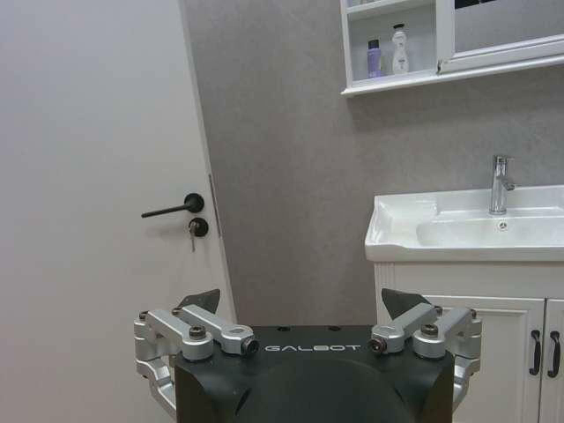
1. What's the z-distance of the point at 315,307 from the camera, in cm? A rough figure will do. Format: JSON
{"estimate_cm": 150}
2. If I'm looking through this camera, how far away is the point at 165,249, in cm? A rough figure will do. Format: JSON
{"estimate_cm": 92}
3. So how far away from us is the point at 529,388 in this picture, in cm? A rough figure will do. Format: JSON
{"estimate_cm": 85}
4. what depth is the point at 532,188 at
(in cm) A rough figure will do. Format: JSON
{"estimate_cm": 111}
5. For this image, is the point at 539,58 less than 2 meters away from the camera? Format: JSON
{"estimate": true}
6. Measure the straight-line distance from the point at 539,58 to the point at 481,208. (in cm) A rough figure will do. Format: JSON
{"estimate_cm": 46}
